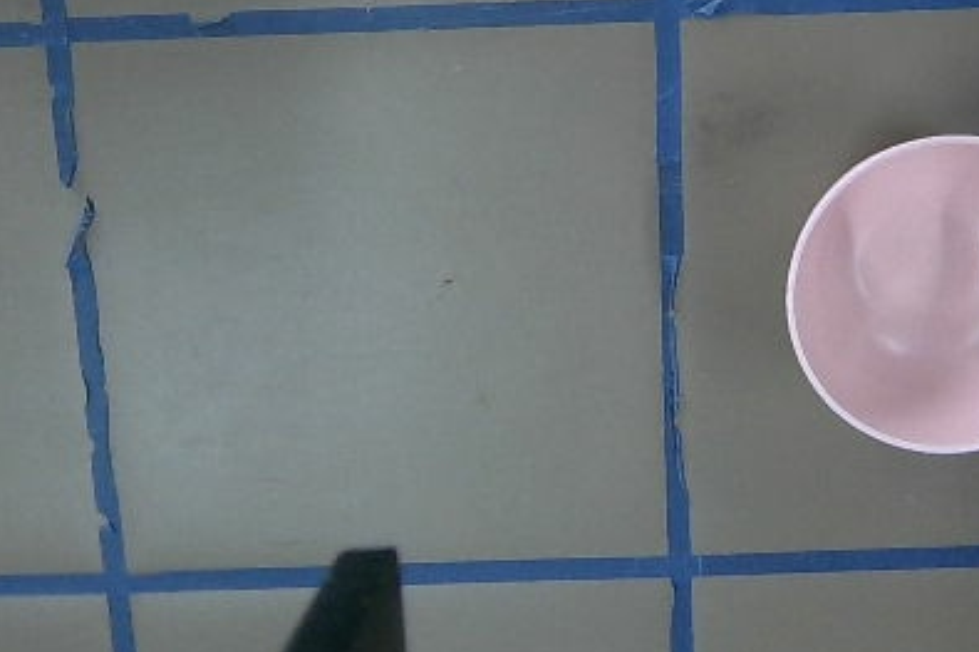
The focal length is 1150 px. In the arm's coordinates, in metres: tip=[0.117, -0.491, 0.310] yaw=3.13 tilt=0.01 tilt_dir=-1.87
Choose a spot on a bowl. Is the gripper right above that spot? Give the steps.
Bowl: pixel (955, 273)
Where the gripper would land: (693, 226)
Error right in the image ≈ 0.106 m
Error up in the image ≈ -0.022 m
Image right, in the arm's axes = (cos(yaw), sin(yaw)) = (cos(3.13), sin(3.13)) = (-1.000, 0.012)
Image up, in the arm's axes = (-sin(yaw), cos(yaw)) = (-0.012, -1.000)
Move = error right × image right + error up × image up = 0.106 × (-1.000, 0.012) + (-0.022) × (-0.012, -1.000) = (-0.106, 0.023) m
New position = tip + move = (0.117, -0.491) + (-0.106, 0.023) = (0.011, -0.468) m
Distance to move = √((-0.106)² + 0.023²) = 0.108 m
Lined up (within 0.02 m)? 0.108 ≥ 0.02, so no
